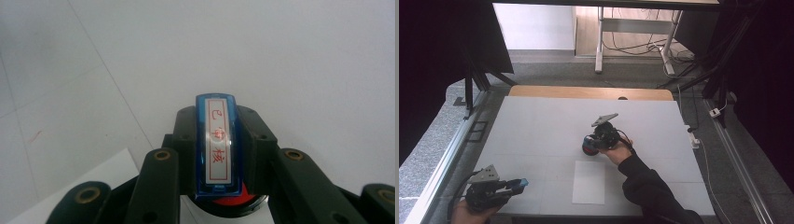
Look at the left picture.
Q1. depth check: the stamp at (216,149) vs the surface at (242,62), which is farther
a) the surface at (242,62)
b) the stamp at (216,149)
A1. a

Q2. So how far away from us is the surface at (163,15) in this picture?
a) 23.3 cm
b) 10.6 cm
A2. a

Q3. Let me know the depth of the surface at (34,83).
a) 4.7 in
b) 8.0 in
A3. b

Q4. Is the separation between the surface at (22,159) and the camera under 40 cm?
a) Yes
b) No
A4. a

